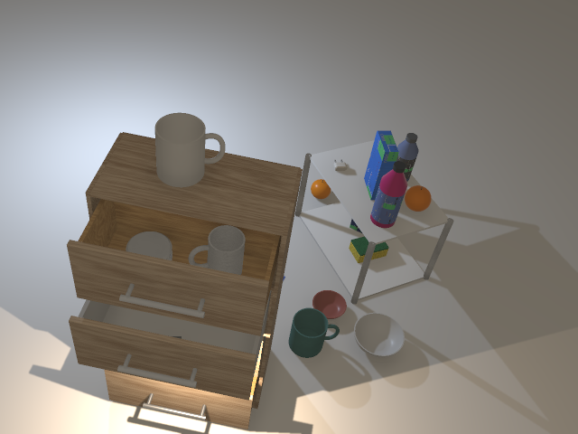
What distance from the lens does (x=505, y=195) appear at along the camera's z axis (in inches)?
87.10

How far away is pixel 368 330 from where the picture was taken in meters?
1.744

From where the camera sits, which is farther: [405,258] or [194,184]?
[405,258]

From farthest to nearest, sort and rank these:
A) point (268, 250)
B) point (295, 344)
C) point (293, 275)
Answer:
point (293, 275), point (295, 344), point (268, 250)

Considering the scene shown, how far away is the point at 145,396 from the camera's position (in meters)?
1.473

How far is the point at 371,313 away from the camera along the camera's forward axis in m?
1.737

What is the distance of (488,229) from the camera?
82.15 inches

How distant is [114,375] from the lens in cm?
142.9

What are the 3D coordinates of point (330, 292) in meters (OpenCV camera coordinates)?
(0.118, 0.212, 1.798)

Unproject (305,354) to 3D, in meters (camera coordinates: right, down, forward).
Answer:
(0.043, 0.358, 1.660)

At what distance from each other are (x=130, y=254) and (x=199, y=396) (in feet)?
1.704

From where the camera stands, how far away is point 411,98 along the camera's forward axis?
8.398 feet

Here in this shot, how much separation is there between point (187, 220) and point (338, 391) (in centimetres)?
66.9

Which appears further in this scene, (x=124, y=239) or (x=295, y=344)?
(x=295, y=344)

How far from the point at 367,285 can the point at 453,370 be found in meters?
0.336

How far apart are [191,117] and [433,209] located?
854mm

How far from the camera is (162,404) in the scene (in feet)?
4.881
